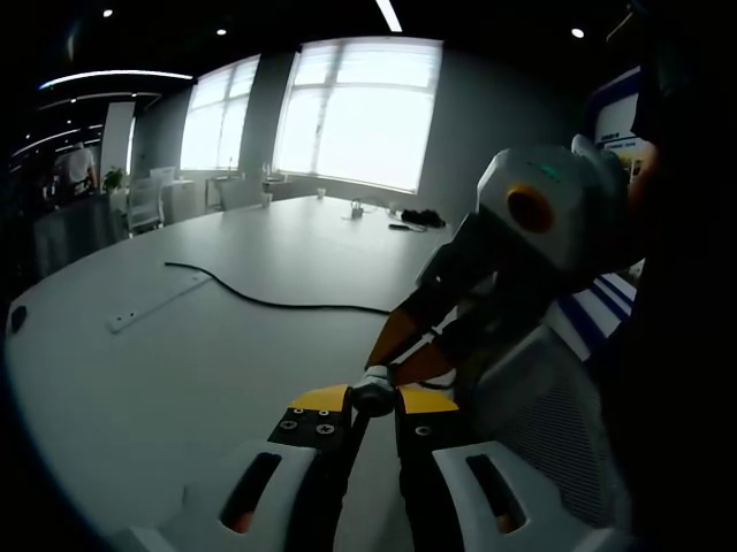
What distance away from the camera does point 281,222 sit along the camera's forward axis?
1.059 m

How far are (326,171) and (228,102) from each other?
93.73 inches

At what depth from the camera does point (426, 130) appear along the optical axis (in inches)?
81.56

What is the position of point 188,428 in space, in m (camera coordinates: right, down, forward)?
(-0.223, 0.181, 0.188)

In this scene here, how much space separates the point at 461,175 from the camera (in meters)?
2.053

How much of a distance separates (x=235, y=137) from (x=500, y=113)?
3.510 meters

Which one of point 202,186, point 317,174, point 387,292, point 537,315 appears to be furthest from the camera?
point 202,186

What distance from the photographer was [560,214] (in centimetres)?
9.0

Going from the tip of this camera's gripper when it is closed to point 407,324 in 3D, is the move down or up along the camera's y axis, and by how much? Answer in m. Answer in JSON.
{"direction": "up", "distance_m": 0.030}

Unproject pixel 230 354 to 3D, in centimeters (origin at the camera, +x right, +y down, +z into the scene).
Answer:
(-22.2, 11.9, 32.2)

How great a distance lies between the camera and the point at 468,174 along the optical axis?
6.640 feet

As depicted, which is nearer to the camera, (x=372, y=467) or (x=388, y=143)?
(x=372, y=467)

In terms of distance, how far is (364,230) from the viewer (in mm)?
1153

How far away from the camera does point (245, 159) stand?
285.3 cm

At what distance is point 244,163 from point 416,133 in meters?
2.415

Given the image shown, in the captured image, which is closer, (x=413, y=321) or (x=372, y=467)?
(x=413, y=321)

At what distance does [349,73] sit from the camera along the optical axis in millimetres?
2059

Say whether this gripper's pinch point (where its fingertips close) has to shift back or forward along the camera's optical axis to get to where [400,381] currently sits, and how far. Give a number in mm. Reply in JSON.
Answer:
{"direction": "forward", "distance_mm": 22}

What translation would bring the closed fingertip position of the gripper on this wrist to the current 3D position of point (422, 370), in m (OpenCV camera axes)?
(0.026, -0.003, 0.021)

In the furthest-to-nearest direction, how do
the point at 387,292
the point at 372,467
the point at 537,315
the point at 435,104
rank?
the point at 435,104 > the point at 387,292 > the point at 372,467 > the point at 537,315

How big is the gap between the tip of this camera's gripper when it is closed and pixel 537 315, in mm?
111

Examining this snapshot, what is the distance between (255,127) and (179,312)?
11.143ft

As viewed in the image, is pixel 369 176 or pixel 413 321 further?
pixel 369 176

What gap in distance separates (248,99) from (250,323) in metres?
3.817

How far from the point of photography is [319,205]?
1610mm

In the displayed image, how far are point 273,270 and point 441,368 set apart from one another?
565 mm

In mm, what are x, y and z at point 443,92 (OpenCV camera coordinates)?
(697, -1820, 1792)
